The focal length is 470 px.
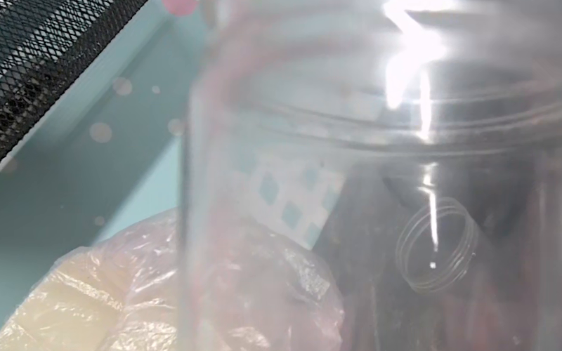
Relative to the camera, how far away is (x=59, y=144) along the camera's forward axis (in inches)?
23.82

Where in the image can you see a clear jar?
(415, 175)

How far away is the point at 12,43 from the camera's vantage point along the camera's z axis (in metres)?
0.550

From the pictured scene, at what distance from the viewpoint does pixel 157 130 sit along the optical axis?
657 millimetres

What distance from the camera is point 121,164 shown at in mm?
631

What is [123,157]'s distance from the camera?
2.083ft

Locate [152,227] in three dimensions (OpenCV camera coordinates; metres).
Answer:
(-0.055, 0.023, 0.239)

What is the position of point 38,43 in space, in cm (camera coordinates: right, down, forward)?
(-22.5, -11.9, 55.7)

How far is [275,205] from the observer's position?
0.094 metres

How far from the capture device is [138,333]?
0.180 m

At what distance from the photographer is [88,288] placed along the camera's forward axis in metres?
0.337
